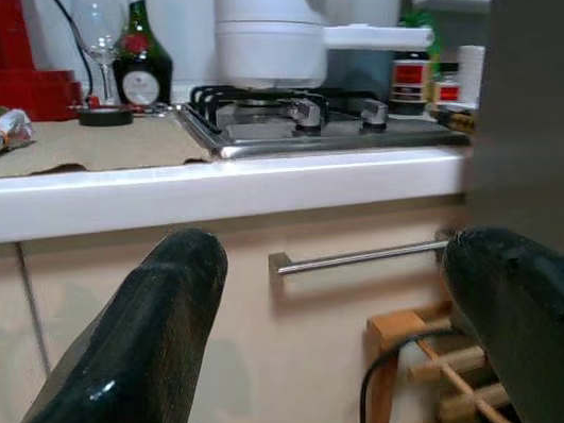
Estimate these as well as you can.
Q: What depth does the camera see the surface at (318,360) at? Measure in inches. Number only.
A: 16.5
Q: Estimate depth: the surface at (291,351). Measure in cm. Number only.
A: 40.6
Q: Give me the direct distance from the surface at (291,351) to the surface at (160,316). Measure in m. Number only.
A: 0.362
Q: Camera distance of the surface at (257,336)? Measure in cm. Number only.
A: 39.1
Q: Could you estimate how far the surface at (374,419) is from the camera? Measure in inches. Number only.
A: 17.2
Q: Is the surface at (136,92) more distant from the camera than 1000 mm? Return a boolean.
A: False
